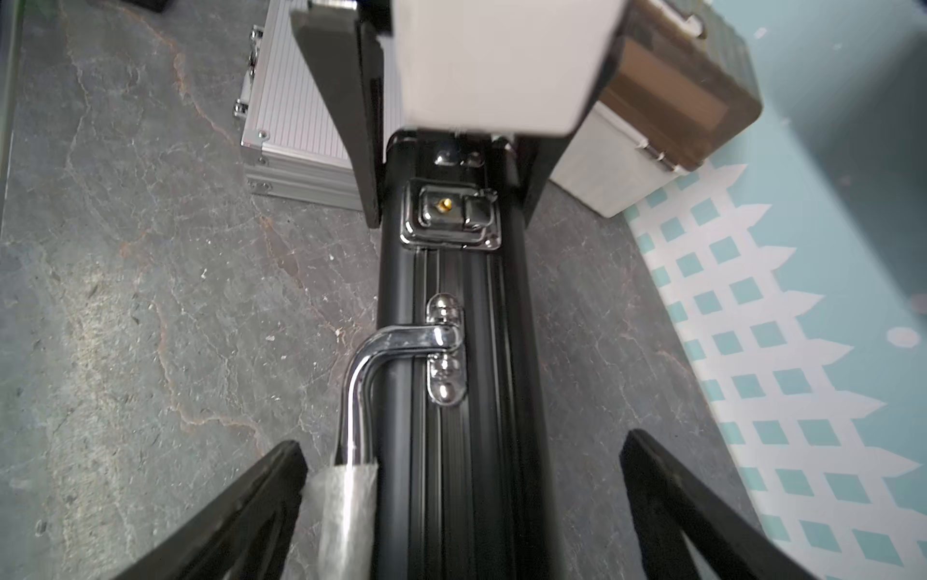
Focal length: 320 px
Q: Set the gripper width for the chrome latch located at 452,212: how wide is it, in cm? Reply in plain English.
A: 2.7 centimeters or so.
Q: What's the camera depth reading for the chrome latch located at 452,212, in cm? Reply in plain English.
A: Depth: 12.8 centimeters.
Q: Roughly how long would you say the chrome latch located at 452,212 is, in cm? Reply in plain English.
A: Probably 3.8 centimeters.
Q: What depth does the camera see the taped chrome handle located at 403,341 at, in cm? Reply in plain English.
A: 10.4 centimeters.
